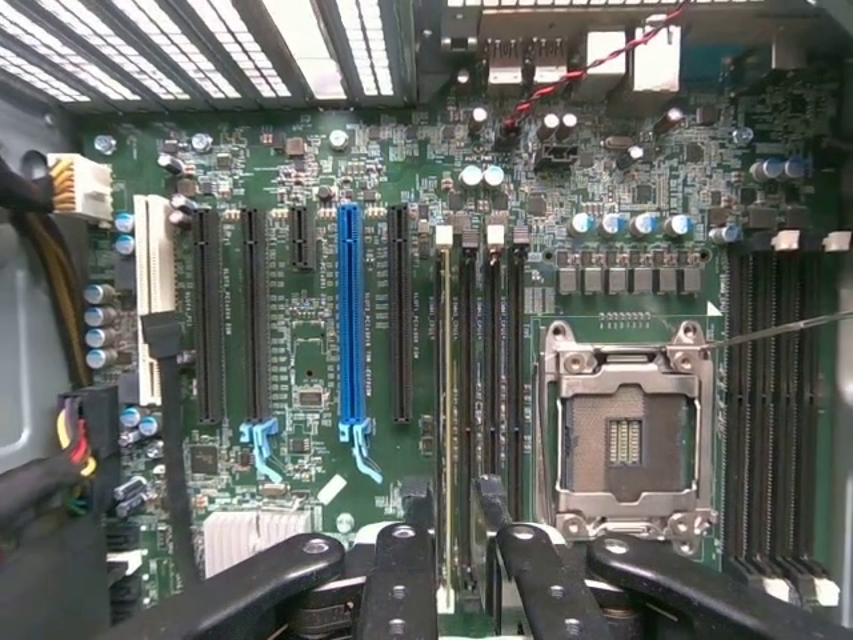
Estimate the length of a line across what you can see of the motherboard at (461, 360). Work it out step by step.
Physical size ≈ 31.8 cm
Edges: (102, 382), (832, 339)
Size in pixels = √((832 - 102)² + (382 - 339)²) = 731 px
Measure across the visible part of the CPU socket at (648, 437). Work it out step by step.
Physical size ≈ 6.8 cm
Edges: (556, 439), (712, 437)
Size in pixels = √((712 - 556)² + (439 - 437)²) = 156 px
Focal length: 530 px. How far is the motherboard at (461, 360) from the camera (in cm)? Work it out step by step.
Distance from the camera = focal length · physical size / size in pixels = 530 · 31.8 / 731 = 23.1 cm
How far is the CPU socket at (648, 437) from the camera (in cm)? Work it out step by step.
Distance from the camera = focal length · physical size / size in pixels = 530 · 6.8 / 156 = 23.1 cm
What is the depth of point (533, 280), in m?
0.224
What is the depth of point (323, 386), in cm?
22.8
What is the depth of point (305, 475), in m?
0.229
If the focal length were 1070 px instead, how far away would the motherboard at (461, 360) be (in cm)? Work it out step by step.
Distance from the camera = focal length · physical size / size in pixels = 1070 · 31.8 / 731 = 46.5 cm
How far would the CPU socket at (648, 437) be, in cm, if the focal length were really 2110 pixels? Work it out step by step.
Distance from the camera = focal length · physical size / size in pixels = 2110 · 6.8 / 156 = 92.0 cm
